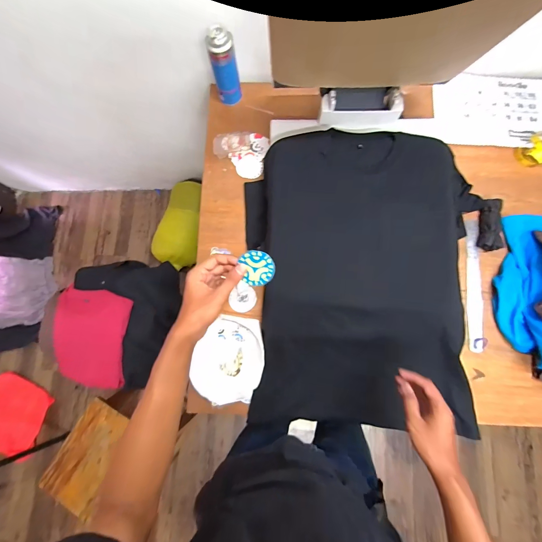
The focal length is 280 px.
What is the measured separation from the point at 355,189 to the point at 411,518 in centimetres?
153.2

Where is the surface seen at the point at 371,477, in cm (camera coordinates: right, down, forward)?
(21.0, 43.2, 58.0)

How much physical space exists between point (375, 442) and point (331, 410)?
0.97 m

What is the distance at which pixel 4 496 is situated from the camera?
1.38m

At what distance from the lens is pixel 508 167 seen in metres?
0.72

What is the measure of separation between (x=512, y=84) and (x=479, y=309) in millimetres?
634

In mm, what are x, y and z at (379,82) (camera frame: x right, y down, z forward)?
(261, -452, 669)

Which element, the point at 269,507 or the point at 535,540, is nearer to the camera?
the point at 269,507

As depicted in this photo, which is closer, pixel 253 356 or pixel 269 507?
pixel 269 507

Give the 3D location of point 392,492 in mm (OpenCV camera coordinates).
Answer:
(583, 1061, 1328)

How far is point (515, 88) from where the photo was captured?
2.510ft

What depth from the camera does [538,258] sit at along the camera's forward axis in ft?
2.11

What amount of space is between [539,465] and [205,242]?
1856 mm

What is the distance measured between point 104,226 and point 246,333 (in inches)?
54.32

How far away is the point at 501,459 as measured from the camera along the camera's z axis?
1.32 meters

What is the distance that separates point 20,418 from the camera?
139.3 cm

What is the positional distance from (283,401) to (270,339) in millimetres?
161

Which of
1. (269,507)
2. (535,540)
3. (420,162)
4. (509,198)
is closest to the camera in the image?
(269,507)

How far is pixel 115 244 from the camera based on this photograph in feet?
5.29

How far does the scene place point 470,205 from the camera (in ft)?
2.27

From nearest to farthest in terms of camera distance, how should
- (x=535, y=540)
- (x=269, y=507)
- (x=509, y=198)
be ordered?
(x=269, y=507), (x=509, y=198), (x=535, y=540)

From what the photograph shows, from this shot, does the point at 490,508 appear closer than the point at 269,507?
No

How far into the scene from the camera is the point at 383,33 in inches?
24.30
